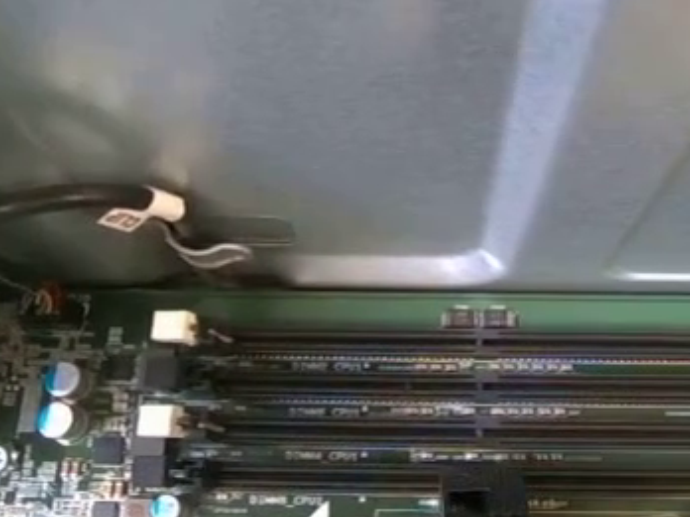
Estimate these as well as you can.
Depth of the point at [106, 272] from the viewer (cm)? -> 18.6 cm
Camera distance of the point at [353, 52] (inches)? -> 4.0 in
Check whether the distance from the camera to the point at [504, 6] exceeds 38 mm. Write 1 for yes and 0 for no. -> 1
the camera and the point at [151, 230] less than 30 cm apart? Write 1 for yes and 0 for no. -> 1
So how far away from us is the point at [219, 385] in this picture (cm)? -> 18.2 cm
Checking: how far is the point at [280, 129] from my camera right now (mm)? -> 125 mm
